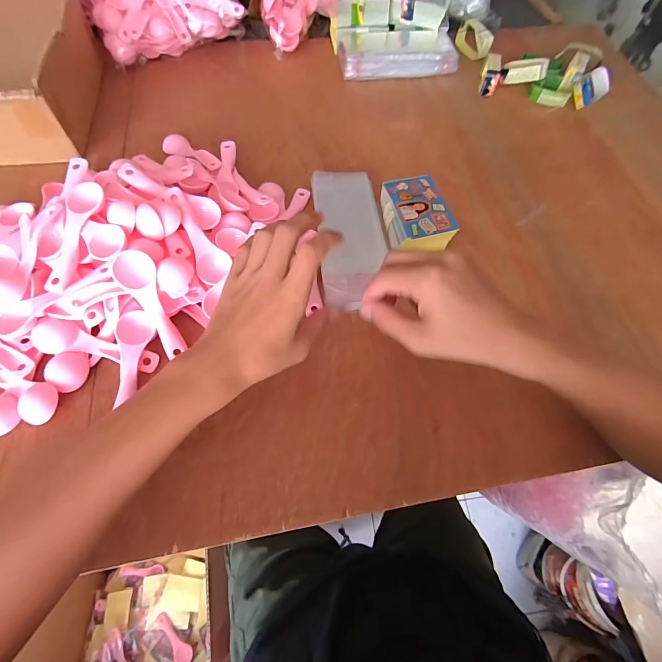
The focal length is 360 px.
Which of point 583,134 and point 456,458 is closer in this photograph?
point 456,458

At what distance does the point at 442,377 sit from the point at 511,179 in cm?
34.7

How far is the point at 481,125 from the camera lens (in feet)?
1.947

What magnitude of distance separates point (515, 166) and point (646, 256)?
21.3 centimetres

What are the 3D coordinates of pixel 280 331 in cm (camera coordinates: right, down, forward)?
(-3.9, 0.0, 28.1)

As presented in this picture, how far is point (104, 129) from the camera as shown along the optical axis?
54.5 centimetres

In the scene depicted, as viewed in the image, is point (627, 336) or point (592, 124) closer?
point (627, 336)

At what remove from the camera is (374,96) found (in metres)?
0.611

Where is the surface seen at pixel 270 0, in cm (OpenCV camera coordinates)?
(-10.2, -56.2, 60.7)

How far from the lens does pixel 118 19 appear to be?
1.905 ft

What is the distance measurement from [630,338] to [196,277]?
48.5 centimetres

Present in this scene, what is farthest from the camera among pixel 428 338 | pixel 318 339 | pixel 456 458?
pixel 318 339

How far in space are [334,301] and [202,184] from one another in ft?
0.742

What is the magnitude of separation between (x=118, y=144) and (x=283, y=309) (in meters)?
0.461

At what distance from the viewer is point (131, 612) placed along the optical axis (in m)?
0.897

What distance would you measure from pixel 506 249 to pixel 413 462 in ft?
0.987

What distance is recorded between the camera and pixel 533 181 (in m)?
0.518

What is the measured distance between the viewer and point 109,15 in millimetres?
579

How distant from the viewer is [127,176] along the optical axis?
389mm

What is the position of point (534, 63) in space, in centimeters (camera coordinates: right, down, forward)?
(34.9, -45.6, 60.3)

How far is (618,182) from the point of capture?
52.6 centimetres

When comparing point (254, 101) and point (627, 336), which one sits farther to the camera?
point (254, 101)

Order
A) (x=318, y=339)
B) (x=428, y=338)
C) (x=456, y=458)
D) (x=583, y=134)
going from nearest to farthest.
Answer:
(x=428, y=338), (x=456, y=458), (x=318, y=339), (x=583, y=134)
